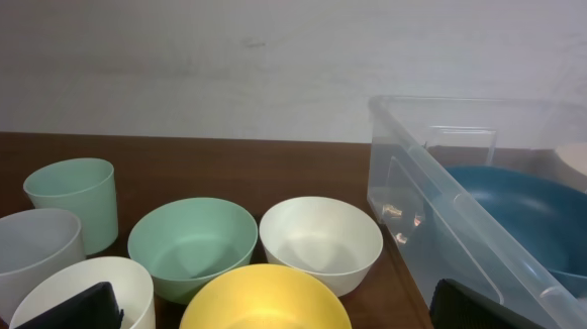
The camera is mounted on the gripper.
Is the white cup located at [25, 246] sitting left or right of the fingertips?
Left, as far as I can tell.

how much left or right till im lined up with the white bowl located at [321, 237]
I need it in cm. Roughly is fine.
5 cm right to line up with the white bowl located at [321, 237].

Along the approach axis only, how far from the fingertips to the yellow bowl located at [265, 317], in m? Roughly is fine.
Estimated 0.13 m.

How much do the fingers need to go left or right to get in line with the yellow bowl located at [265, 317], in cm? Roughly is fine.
Probably 1 cm left.

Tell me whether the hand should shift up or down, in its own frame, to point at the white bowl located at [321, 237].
In the gripper's frame, pointing straight at the white bowl located at [321, 237] requires the gripper to move down.

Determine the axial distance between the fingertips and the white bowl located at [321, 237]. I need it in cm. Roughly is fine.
24 cm forward.

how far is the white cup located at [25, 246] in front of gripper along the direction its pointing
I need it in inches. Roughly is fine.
The white cup located at [25, 246] is 6 in ahead.

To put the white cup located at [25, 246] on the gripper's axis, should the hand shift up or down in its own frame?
In the tool frame, pointing straight at the white cup located at [25, 246] requires the gripper to move down.

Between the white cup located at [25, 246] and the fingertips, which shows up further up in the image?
In the image, the white cup located at [25, 246] appears further up.

